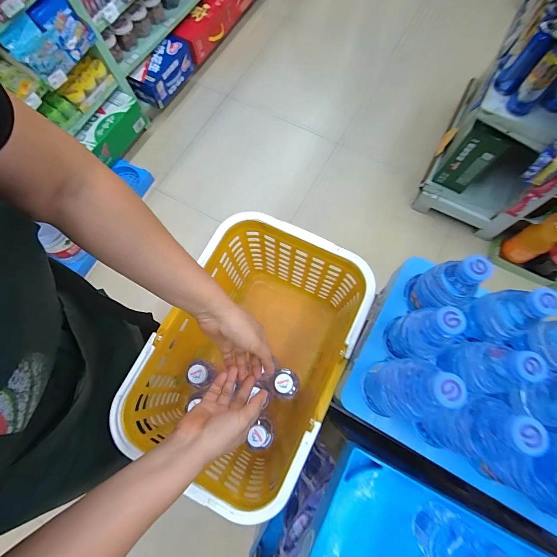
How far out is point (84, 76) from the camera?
3.953ft

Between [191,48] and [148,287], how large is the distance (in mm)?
1521

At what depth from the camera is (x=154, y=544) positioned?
1.016m

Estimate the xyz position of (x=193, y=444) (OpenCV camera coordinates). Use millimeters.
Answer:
(-91, 177, 343)

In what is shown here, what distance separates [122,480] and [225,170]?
1.695m

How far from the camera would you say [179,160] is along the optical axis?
1.789 metres

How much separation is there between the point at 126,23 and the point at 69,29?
1.015ft

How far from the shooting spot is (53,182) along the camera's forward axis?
0.278m

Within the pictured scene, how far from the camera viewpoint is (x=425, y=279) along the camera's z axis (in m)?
0.444

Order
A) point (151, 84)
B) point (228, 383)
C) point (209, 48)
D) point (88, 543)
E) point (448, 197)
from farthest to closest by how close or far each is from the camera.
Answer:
point (209, 48), point (151, 84), point (448, 197), point (228, 383), point (88, 543)

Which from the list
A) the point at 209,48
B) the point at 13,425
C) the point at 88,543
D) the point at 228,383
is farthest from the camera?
the point at 209,48

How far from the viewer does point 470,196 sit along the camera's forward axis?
1226 millimetres

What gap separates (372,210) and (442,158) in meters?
0.385

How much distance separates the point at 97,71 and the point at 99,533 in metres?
1.466

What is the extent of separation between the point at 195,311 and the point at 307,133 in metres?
1.366

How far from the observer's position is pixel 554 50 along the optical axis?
2.444 feet

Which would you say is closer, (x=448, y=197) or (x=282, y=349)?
(x=282, y=349)

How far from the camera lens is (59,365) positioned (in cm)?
37.3

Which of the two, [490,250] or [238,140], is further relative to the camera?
[238,140]

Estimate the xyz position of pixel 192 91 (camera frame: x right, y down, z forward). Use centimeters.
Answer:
(-43.8, -95.6, 164.6)

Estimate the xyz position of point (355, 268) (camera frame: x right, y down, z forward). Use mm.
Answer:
(131, -17, 552)

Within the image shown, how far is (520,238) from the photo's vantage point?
1173 mm
